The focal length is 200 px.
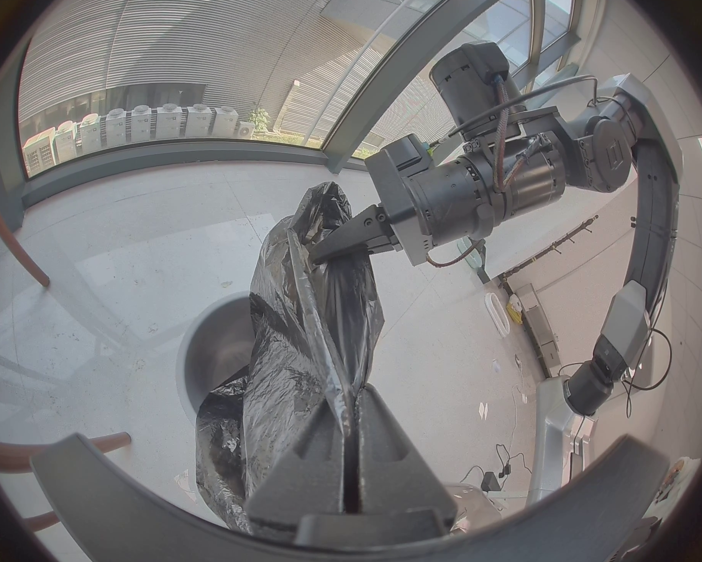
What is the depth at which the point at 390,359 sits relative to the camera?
0.69m

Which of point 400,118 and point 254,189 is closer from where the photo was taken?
point 254,189

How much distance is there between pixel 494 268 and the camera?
1.97 metres

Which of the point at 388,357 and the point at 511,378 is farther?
the point at 511,378

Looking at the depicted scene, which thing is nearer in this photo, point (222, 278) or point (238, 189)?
point (222, 278)

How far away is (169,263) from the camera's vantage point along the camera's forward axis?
396 mm

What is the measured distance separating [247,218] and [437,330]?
986 millimetres

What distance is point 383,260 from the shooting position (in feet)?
3.16

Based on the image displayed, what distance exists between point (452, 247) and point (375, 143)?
1.19 m

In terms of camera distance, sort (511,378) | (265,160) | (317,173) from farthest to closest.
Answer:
1. (511,378)
2. (317,173)
3. (265,160)

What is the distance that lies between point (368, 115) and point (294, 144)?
41.5 centimetres

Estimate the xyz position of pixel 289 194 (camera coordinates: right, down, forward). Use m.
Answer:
(-0.261, -0.367, 0.786)

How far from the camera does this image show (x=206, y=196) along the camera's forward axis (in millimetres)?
542

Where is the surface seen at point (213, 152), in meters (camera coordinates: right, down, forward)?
(-0.523, -0.496, 0.586)

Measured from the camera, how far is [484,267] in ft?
6.79

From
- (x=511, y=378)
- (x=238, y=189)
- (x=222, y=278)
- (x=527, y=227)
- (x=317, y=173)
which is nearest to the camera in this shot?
(x=222, y=278)

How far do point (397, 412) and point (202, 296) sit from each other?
68.6 centimetres

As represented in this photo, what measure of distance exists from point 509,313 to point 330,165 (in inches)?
115.51

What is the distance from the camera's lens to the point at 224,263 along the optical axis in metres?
0.49

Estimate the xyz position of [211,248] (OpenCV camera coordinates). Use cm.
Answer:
(-39.3, -9.2, 48.8)

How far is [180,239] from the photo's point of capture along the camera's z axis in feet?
1.44

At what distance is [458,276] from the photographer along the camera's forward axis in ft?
5.10

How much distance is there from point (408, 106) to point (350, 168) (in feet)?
2.03
